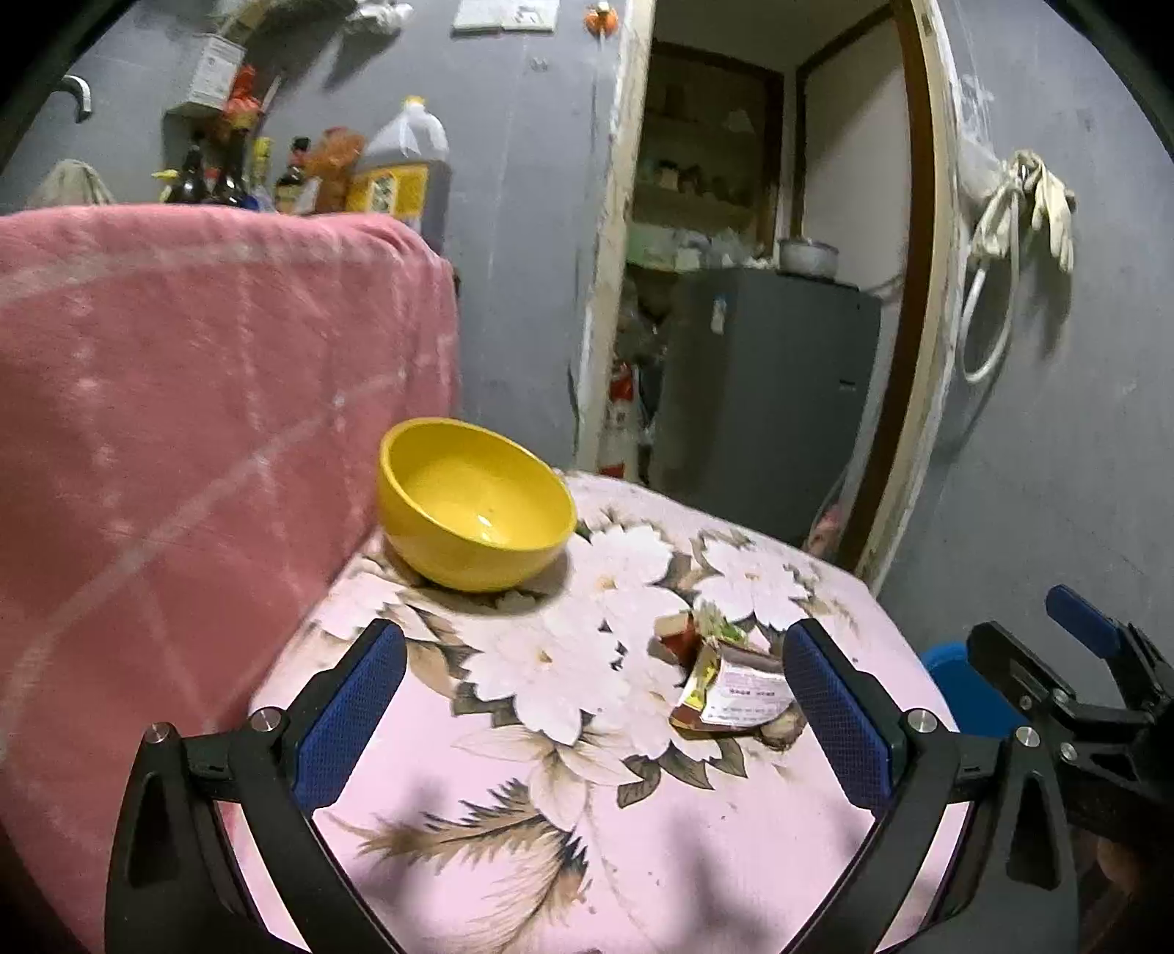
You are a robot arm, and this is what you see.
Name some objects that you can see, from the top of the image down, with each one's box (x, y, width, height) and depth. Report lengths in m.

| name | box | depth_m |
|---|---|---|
| plastic jug | [346, 96, 105, 155] | 0.414 |
| brown plastic bag | [305, 127, 60, 86] | 0.404 |
| dark glass bottle | [274, 137, 36, 77] | 0.453 |
| metal pot | [779, 238, 60, 42] | 1.081 |
| gray refrigerator | [649, 269, 231, 276] | 1.074 |
| yellow bowl | [378, 418, 199, 174] | 0.346 |
| crumpled snack wrapper | [656, 607, 138, 125] | 0.223 |

